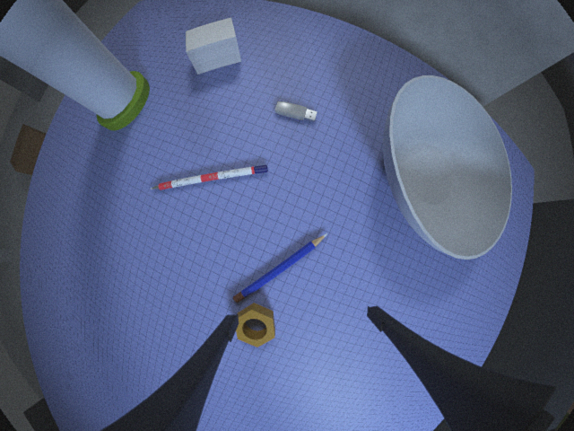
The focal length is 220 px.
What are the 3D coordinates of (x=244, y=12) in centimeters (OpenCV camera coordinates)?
(-6.7, -32.1, 22.7)

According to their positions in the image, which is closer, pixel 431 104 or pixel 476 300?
pixel 431 104

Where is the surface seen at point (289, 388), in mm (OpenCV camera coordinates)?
(3, 215, 208)

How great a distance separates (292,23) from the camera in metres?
0.228

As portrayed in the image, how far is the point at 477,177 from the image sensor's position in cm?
20.2

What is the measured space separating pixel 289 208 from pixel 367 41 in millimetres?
278

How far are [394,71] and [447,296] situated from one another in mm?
320

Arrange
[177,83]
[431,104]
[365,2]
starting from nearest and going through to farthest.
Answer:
[431,104] → [177,83] → [365,2]

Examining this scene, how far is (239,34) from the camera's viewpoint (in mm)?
225

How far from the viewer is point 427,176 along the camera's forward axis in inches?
8.66

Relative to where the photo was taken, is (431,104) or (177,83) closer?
(431,104)

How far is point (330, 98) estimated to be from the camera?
224 millimetres

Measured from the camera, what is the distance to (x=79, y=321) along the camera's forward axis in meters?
0.199

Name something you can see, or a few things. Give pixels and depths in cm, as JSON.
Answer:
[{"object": "pen", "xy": [212, 177], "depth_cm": 20.8}, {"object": "pencil", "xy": [278, 269], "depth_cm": 20.6}, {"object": "nut", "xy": [252, 334], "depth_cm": 20.0}, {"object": "block", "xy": [213, 46], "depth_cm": 18.0}, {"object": "bowl", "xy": [447, 167], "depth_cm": 22.2}, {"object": "plug", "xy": [295, 111], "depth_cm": 21.3}]

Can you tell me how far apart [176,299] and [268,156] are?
18.9 centimetres

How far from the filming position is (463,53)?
0.336 meters

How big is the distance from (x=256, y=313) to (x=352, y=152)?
0.639 feet

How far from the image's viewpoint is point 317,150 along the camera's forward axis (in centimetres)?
22.0
